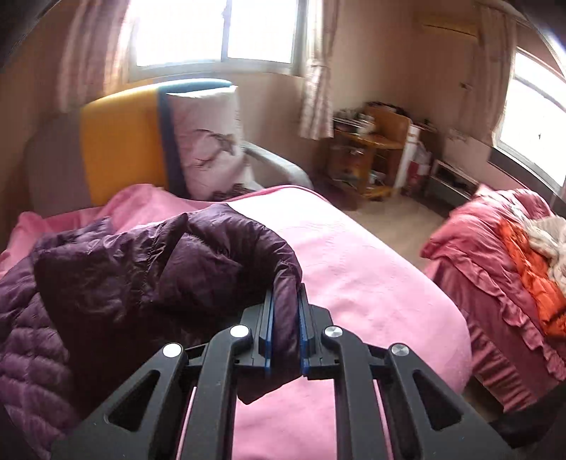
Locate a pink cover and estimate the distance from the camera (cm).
(371, 276), 33cm
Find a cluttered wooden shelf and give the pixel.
(368, 149)
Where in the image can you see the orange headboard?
(120, 142)
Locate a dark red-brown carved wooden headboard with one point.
No dark red-brown carved wooden headboard in view, so I can't say.
